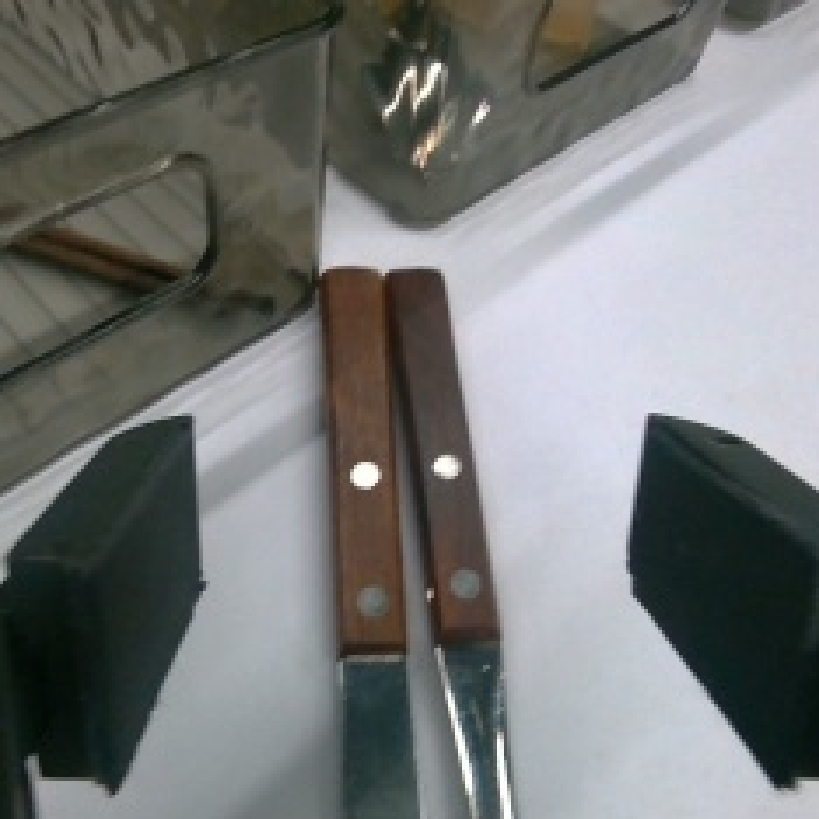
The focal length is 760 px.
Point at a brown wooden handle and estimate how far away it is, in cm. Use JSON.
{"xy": [446, 477], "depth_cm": 16.4}
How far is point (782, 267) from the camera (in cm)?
22.5
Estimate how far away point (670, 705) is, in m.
0.15
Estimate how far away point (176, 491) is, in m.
0.09
